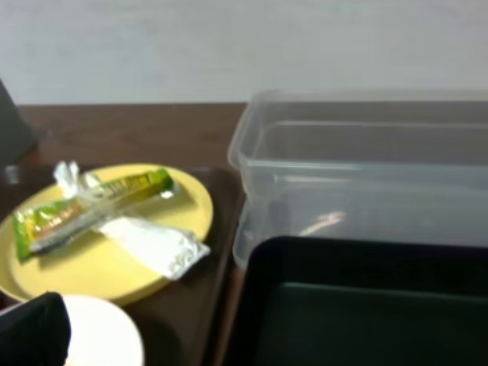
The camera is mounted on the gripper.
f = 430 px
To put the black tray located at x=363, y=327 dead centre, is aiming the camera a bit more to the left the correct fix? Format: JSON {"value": "no"}
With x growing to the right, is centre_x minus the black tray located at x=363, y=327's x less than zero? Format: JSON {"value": "yes"}
